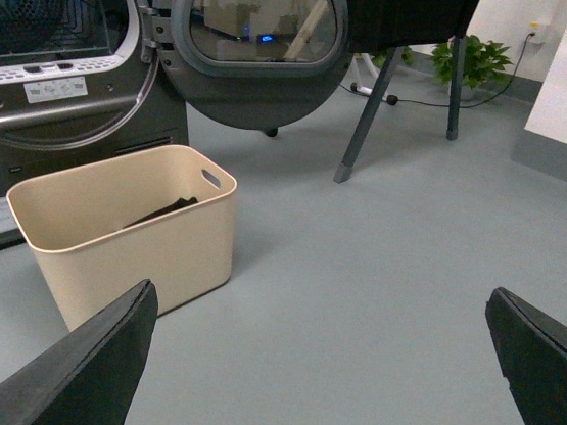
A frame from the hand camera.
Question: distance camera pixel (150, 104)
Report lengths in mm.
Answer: 974 mm.

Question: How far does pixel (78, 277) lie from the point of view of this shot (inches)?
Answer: 24.1 in.

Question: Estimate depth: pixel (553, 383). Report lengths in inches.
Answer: 3.1 in.

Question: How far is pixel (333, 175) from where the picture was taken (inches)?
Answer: 54.4 in.

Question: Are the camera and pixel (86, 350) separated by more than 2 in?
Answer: Yes.

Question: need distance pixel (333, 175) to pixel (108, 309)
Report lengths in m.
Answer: 1.323 m.

